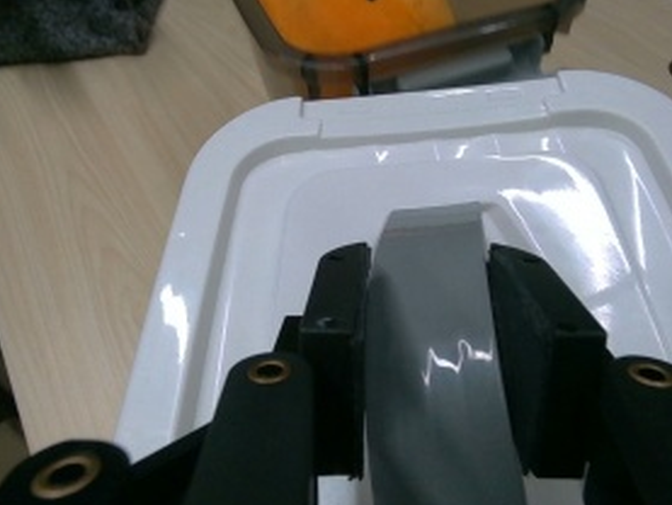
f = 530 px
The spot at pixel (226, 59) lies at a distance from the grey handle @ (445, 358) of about 43cm.
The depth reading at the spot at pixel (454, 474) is 7cm.
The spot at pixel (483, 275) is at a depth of 9cm.
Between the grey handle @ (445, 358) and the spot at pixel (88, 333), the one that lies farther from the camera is the spot at pixel (88, 333).
